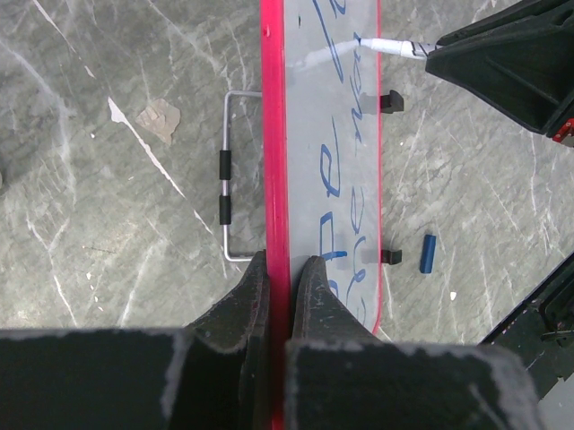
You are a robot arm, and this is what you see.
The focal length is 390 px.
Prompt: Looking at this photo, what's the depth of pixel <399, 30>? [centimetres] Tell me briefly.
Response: Looking through the camera, pixel <399, 30> is about 39.2cm away.

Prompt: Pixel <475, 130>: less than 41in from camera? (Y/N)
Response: Y

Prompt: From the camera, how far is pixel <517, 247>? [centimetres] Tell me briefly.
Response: Looking through the camera, pixel <517, 247> is about 45.0cm away.

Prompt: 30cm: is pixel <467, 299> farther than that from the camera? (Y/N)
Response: Y

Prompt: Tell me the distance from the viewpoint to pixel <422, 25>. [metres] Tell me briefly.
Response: The estimated depth of pixel <422, 25> from the camera is 0.400m.

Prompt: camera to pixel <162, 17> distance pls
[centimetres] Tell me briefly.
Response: Along the camera's viewing axis, pixel <162, 17> is 33.2cm out.

